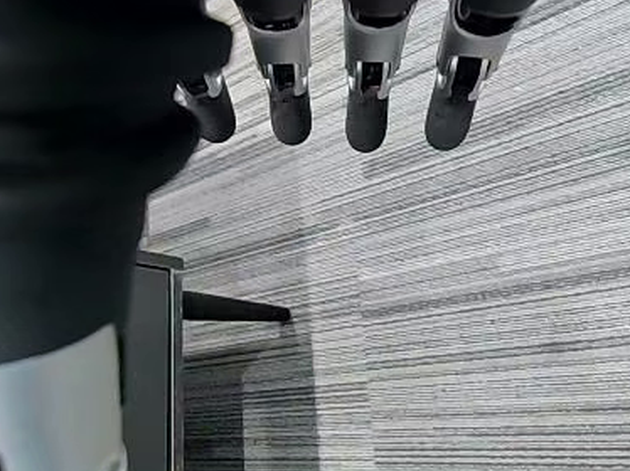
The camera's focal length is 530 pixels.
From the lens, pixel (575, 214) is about 586 millimeters away.
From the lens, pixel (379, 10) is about 127 millimeters away.
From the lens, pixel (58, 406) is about 74 millimeters away.
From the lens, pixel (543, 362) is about 575 millimeters away.
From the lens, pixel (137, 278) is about 554 millimeters away.
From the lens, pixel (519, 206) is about 623 millimeters away.
